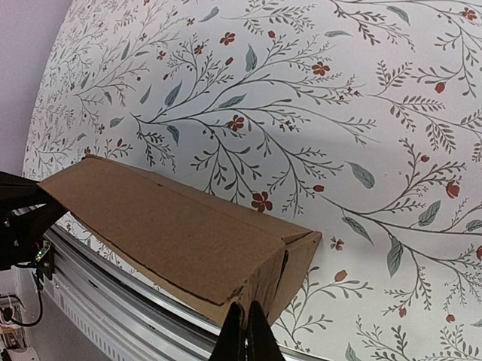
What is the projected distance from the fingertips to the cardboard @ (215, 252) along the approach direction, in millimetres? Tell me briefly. It's 20mm.
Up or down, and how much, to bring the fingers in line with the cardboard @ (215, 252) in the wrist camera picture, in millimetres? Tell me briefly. Jog 15mm up.
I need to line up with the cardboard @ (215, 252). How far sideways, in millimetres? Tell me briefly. Roughly 13mm left.
